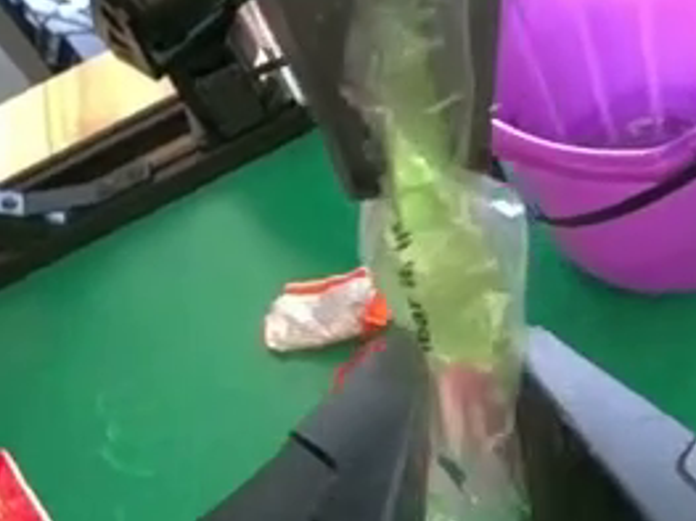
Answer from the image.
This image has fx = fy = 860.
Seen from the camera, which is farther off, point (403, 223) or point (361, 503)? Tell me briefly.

point (403, 223)

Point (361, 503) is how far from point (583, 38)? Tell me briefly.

Approximately 37.8 centimeters.

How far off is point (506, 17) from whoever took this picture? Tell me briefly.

About 37.7 centimeters from the camera.

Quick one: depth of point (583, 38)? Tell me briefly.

40.4 centimeters or so.

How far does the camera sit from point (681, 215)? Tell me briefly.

Somewhere near 30.5 centimeters.

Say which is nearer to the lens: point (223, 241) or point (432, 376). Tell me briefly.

That's point (432, 376).

